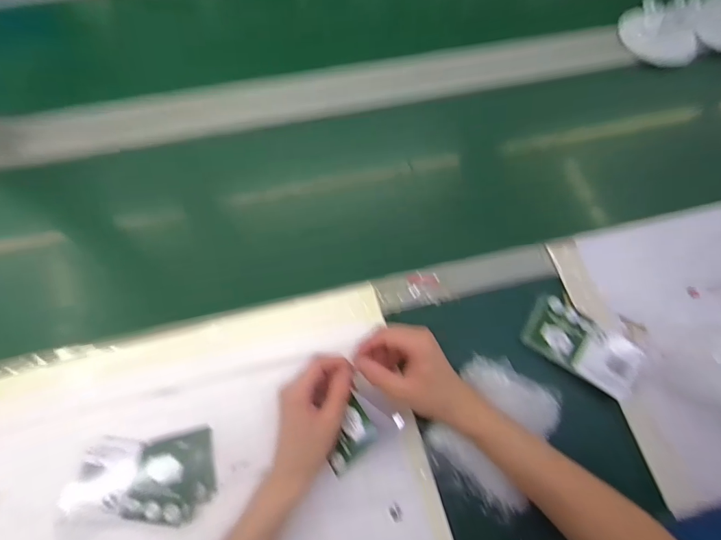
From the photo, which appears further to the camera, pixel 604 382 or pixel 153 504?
pixel 604 382

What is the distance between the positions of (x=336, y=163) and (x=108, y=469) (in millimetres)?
616

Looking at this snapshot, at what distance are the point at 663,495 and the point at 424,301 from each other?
1.106 feet

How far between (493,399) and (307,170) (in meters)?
0.569

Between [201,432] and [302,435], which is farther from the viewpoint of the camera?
[201,432]

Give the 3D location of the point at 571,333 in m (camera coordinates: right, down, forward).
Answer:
(0.263, 0.079, 0.472)

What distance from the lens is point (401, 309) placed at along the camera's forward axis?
498 millimetres

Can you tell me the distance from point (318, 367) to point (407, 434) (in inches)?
5.41

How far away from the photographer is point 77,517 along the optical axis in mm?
396

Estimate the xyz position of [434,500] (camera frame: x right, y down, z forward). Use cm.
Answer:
(8.1, 25.2, 41.5)

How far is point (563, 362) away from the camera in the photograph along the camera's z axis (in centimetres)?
47.0

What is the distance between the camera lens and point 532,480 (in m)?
0.375

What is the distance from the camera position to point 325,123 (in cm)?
74.8

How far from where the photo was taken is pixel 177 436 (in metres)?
0.424

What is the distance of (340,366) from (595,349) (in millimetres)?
318

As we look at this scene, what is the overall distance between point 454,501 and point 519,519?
68mm

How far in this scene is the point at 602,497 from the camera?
359 millimetres

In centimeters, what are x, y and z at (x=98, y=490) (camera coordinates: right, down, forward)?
(-27.5, 23.1, 39.8)

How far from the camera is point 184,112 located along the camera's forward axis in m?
0.702

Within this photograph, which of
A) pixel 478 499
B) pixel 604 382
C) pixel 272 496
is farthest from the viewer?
pixel 604 382

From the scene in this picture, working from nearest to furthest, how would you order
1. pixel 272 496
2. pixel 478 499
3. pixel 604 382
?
1. pixel 272 496
2. pixel 478 499
3. pixel 604 382

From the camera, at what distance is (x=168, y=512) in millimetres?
391
